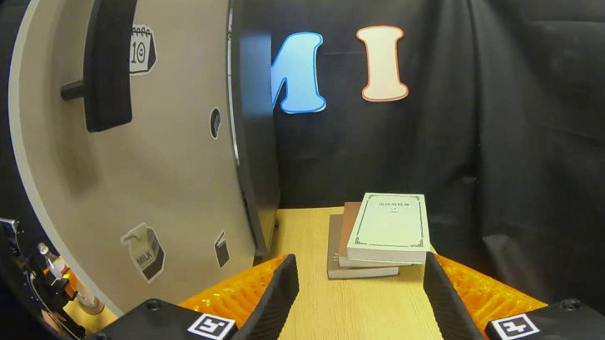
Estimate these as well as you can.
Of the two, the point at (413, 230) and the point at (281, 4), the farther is the point at (281, 4).
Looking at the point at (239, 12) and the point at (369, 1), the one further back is the point at (369, 1).
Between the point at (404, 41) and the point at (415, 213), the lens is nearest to the point at (415, 213).
